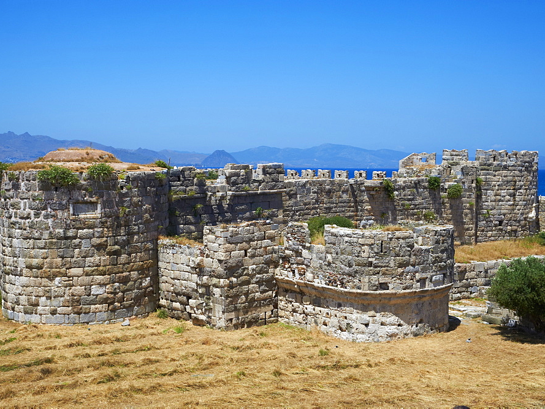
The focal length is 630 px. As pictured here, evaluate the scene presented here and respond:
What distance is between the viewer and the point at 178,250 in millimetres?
14351

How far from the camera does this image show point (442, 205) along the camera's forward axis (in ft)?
80.7

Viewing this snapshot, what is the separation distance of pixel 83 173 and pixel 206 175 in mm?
4676

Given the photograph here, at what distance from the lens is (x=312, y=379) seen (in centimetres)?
1084

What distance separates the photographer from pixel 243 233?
1364 centimetres

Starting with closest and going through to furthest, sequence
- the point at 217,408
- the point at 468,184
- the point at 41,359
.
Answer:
the point at 217,408 → the point at 41,359 → the point at 468,184

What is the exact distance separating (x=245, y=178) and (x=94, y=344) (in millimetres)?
7740

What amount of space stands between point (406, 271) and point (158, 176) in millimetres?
6224

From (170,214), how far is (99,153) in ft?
7.83

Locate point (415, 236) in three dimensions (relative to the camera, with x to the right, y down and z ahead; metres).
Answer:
(2.87, 0.65, 12.80)

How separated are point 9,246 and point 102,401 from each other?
5756 millimetres

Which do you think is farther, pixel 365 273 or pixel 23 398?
pixel 365 273

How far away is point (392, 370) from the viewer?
36.7ft

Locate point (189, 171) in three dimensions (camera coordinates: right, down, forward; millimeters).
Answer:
(-2245, -898, 17131)

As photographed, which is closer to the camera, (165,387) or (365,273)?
(165,387)

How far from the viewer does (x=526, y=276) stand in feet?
42.9

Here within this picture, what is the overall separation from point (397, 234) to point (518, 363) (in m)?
3.21

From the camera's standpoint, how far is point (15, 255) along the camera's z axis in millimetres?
13951

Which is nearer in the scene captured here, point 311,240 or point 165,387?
point 165,387

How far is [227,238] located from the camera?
13.4 m

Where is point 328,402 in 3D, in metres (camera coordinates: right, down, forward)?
(0.87, 3.05, 9.78)

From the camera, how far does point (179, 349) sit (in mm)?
12567

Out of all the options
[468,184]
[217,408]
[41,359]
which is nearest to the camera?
[217,408]
